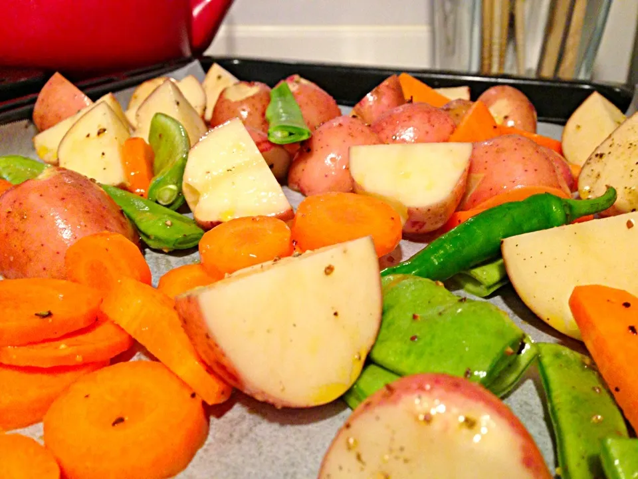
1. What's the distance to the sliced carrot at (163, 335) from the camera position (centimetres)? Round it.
22 cm
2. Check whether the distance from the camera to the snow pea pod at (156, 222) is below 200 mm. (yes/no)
no
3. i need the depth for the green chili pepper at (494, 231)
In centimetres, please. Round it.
26 cm
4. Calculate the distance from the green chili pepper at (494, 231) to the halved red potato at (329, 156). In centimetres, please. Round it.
8 cm
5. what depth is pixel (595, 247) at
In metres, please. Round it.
0.24 m
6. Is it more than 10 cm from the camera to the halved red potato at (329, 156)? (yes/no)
yes
